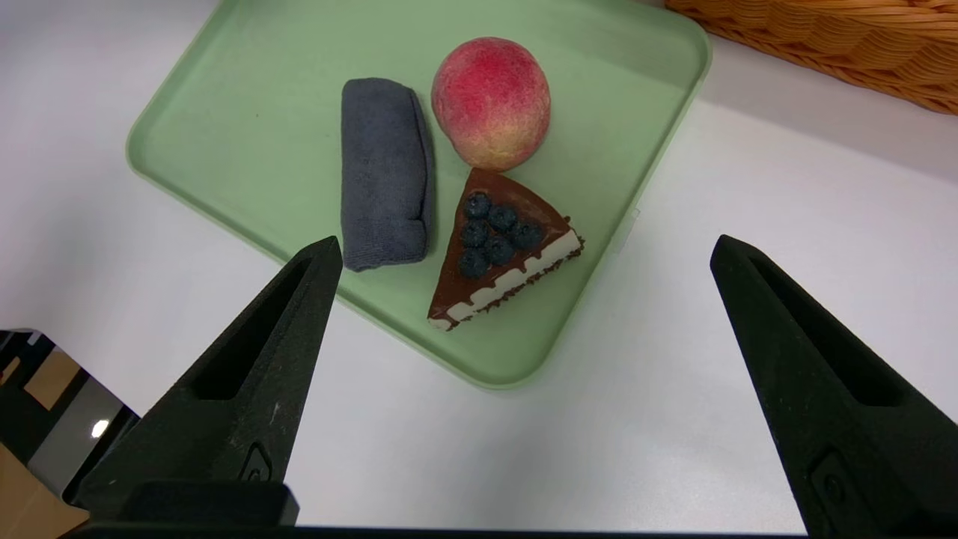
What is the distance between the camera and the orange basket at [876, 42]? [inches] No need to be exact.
It's roughly 10 in from the lens.
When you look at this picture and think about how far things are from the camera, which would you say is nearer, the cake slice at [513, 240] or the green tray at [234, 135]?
Pretty sure it's the cake slice.
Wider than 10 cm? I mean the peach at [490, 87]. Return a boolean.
false
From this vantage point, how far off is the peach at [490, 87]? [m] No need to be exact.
It's roughly 0.26 m from the lens.
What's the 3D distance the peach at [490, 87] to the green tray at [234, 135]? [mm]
The distance is about 230 mm.
